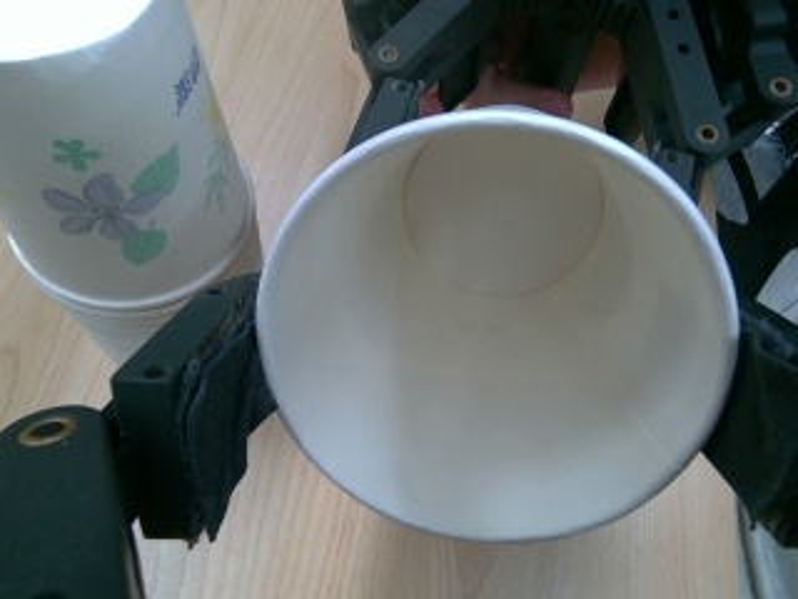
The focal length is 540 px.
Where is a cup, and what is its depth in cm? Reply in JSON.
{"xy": [504, 338], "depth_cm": 13.9}
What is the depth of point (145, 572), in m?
0.214
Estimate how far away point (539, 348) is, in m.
0.130
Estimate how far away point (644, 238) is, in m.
0.098
